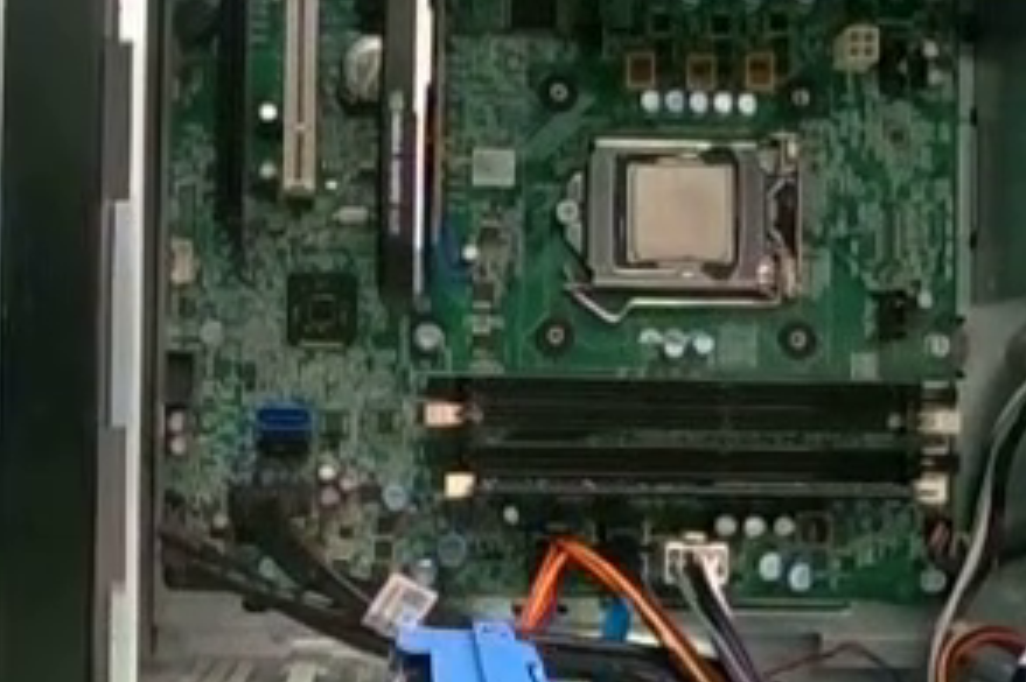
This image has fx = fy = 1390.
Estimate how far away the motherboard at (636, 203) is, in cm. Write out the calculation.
Real span ≈ 24.4 cm
Endpoints: (165, 198), (956, 207)
Span in pixels = √((956 − 165)² + (207 − 198)²) = 791 px
Distance from the camera = focal length × real span ÷ span in pixels = 1390 × 24.4 ÷ 791 = 42.9 cm
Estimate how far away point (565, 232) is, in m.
0.42
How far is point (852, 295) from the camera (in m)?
0.43
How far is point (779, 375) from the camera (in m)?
0.43
